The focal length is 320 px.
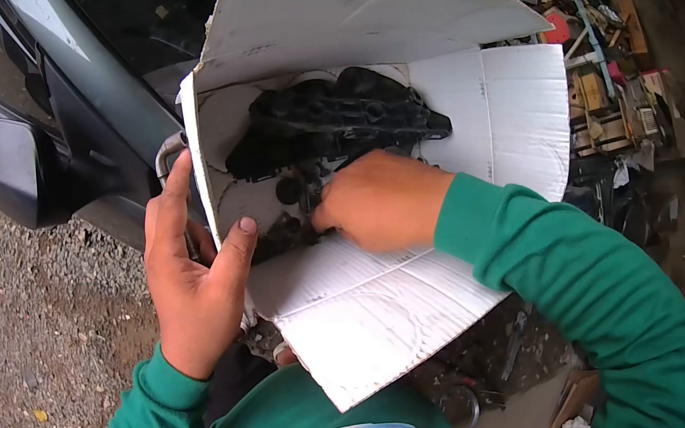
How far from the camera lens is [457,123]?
1.351ft

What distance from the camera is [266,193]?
0.38 meters

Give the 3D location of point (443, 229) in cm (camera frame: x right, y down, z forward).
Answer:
(7.9, 1.1, 24.3)

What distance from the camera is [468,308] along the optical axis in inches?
9.78

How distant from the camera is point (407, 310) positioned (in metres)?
0.26

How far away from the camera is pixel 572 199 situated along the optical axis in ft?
5.83

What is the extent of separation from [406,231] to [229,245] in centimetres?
14.2

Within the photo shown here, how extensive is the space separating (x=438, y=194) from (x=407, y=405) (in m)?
0.24

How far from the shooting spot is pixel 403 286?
28.8cm

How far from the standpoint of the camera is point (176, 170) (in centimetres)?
22.6

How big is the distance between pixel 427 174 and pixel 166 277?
222 mm

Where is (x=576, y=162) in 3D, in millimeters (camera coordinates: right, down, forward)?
(1762, -457, 1954)

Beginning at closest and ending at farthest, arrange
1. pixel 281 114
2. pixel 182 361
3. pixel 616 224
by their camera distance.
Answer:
pixel 182 361
pixel 281 114
pixel 616 224

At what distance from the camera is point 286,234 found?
1.285ft

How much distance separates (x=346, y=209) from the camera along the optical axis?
0.945 ft

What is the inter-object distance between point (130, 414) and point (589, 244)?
0.40 m

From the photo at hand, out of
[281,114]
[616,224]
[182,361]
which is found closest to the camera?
[182,361]

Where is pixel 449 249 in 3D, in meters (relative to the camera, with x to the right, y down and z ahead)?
(0.085, 0.027, 0.244)

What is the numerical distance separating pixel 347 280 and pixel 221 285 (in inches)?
5.39

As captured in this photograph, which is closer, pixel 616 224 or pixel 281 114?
pixel 281 114

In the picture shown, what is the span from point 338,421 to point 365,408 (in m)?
0.04
